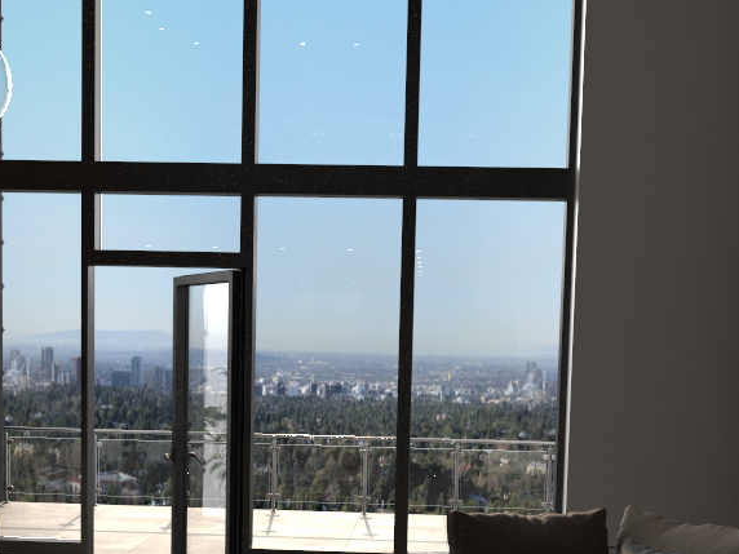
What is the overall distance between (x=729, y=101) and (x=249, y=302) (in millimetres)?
2638

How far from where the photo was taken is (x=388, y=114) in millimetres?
6204

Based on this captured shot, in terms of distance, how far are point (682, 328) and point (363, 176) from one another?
5.99 feet

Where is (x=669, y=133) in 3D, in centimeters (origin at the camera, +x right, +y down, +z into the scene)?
(151, -70, 585)

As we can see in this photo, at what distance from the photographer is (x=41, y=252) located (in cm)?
626

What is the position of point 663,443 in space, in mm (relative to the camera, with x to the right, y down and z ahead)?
(1508, 851, 5745)

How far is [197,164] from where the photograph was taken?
613 cm

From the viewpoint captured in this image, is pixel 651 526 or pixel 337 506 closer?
pixel 651 526

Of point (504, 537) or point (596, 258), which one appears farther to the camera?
point (596, 258)

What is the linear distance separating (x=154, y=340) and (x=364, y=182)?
18.4 m

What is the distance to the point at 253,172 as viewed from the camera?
6.11 metres

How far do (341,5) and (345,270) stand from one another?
1.38 m

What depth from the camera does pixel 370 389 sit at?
611 centimetres

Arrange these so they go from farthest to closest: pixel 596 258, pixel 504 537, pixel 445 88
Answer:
pixel 445 88
pixel 596 258
pixel 504 537

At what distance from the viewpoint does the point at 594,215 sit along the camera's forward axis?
584 cm

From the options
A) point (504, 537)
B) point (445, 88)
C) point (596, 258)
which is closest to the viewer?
point (504, 537)

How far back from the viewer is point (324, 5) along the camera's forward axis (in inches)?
246

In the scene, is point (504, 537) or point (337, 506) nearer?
point (504, 537)

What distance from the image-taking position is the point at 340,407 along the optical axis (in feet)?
20.0

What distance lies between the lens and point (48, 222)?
6.26 meters

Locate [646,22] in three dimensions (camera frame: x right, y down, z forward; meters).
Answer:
(1.38, -1.25, 5.89)

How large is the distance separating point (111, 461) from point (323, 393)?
5299 mm

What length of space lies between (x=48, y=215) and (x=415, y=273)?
202cm
